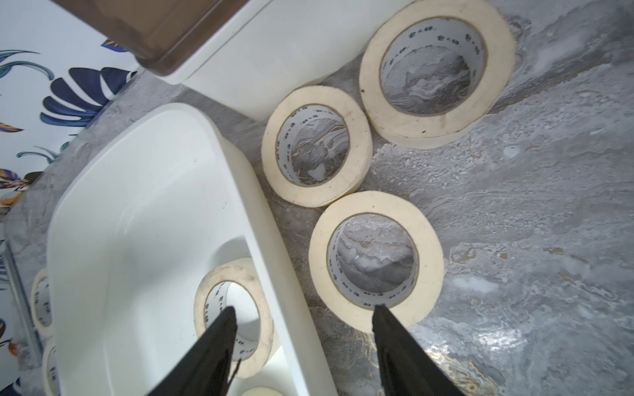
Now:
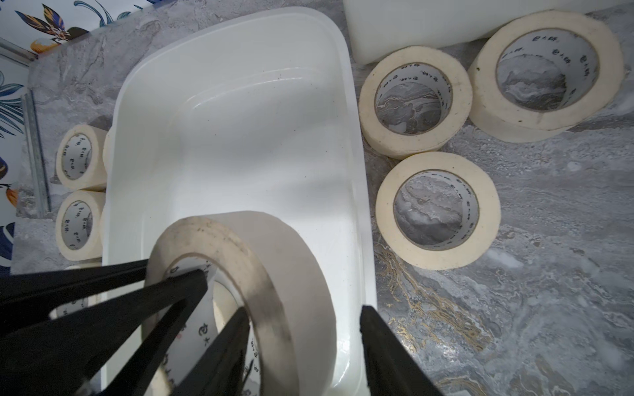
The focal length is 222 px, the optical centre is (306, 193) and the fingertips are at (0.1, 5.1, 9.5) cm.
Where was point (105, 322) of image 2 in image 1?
out of view
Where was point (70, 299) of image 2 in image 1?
out of view
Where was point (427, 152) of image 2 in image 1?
[343, 198]
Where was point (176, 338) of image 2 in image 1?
out of view
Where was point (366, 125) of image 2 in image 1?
[276, 188]
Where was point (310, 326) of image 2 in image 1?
out of view
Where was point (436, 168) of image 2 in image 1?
[356, 213]
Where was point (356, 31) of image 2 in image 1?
[226, 102]
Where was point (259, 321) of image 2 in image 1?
out of view
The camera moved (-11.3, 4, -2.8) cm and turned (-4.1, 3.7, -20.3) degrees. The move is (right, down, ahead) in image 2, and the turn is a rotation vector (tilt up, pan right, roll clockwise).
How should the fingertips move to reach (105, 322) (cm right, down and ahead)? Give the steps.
Same point in image 1: out of view, so can't triangulate
Depth by eye ≈ 8.9 cm
Right of the camera ≈ -8.1 cm
Down from the camera ≈ 4.9 cm
From the fingertips = (right, down, depth) − fingertips = (-8.1, 4.9, 8.9) − (0.1, 5.1, 9.5) = (-8.2, -0.2, -0.6) cm
If I closed now, would that point be between the fingertips? no
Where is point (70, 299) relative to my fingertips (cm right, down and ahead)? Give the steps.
Same point in image 1: out of view, so can't triangulate
Depth by eye ≈ 10.5 cm
Right of the camera ≈ -11.2 cm
Down from the camera ≈ 4.7 cm
From the fingertips = (right, down, depth) − fingertips = (-11.2, 4.7, 10.5) − (0.1, 5.1, 9.5) = (-11.3, -0.4, 1.0) cm
If I closed now, would that point be between the fingertips? no
